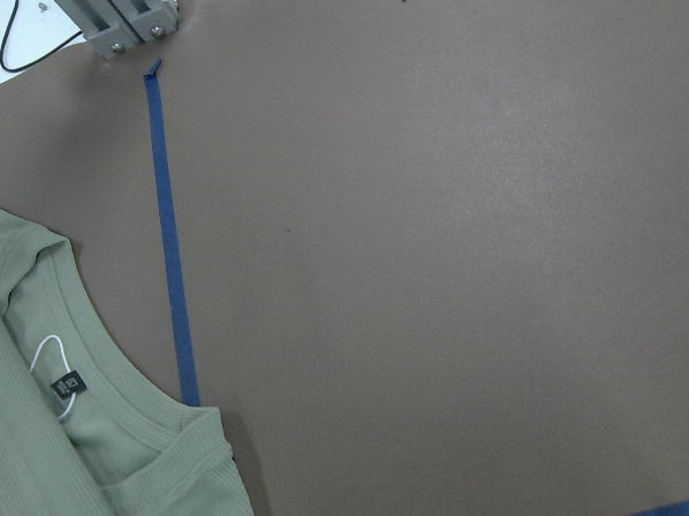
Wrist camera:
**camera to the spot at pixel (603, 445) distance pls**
23.0 centimetres

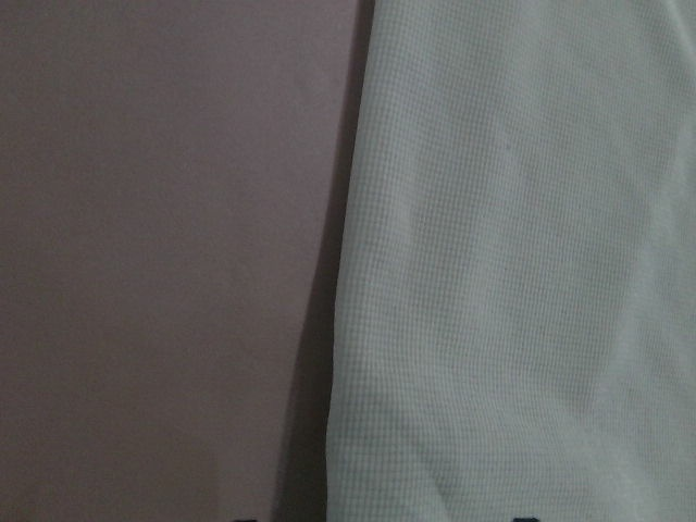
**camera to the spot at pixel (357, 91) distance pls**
17.4 centimetres

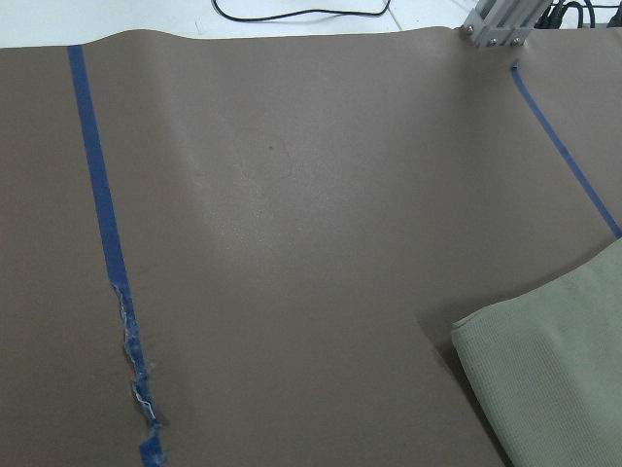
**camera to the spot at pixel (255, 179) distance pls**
32.2 centimetres

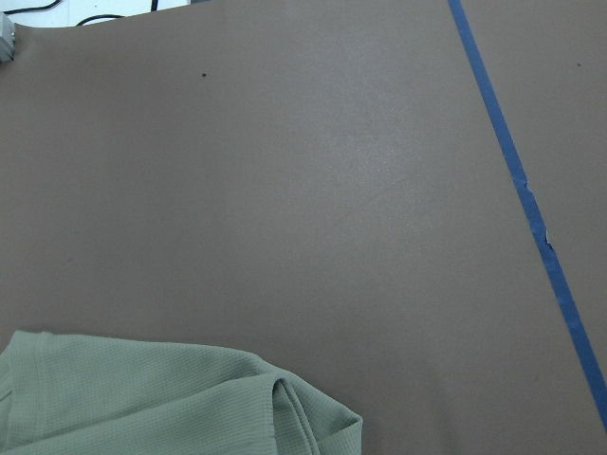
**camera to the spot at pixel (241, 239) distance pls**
30.8 centimetres

